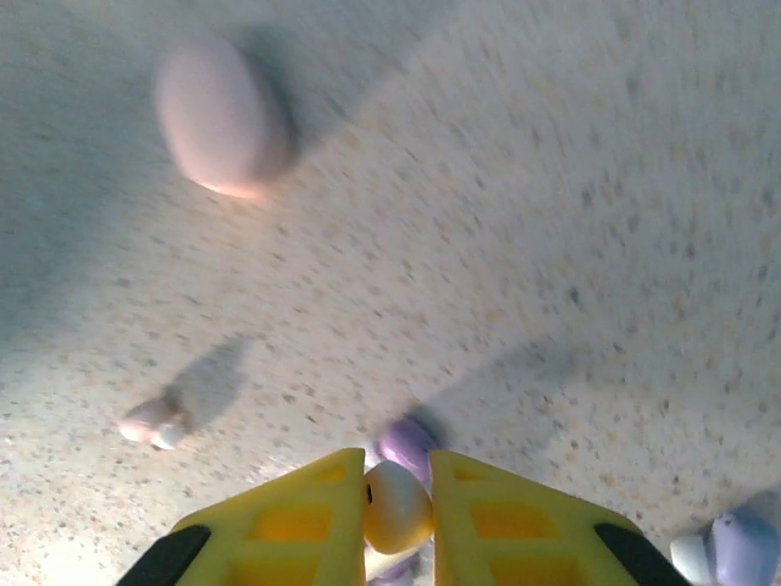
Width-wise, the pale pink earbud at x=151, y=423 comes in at 1 inch.
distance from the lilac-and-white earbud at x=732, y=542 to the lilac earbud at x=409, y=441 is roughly 4 inches
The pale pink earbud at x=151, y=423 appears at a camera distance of 8 inches.
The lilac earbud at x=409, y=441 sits 6 inches from the camera.
